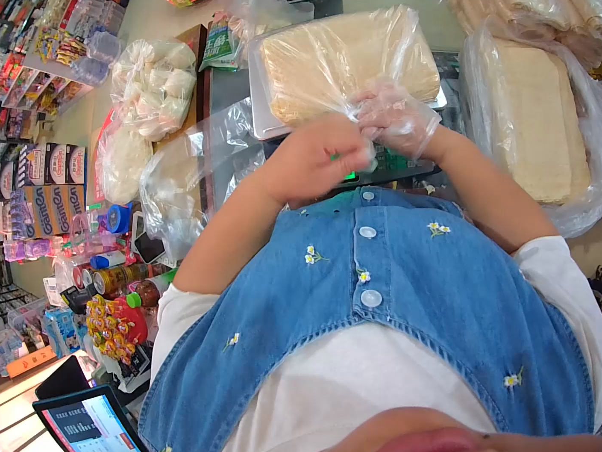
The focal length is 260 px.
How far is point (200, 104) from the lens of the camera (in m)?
0.584

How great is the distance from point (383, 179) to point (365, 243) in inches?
10.87

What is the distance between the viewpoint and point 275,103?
0.392 m

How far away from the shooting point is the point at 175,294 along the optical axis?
30.5 centimetres

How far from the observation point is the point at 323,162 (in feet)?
0.840

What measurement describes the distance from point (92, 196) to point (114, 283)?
1.389 feet

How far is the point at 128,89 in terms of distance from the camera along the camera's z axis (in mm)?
468

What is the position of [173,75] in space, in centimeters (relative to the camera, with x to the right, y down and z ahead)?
(-30.0, -34.8, 48.3)

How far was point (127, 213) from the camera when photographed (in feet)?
1.980

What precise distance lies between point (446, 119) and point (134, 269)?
3.001 feet

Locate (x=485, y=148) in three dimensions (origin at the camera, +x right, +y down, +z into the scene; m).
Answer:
(0.344, -0.143, 0.384)

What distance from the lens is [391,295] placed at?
20.3 centimetres

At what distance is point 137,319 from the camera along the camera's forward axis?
47.5cm

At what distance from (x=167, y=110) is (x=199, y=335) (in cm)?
51.4

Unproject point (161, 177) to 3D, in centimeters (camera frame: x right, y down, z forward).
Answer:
(-36.8, -12.5, 61.0)

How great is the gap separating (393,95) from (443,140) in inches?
3.46

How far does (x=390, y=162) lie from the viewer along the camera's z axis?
1.501ft
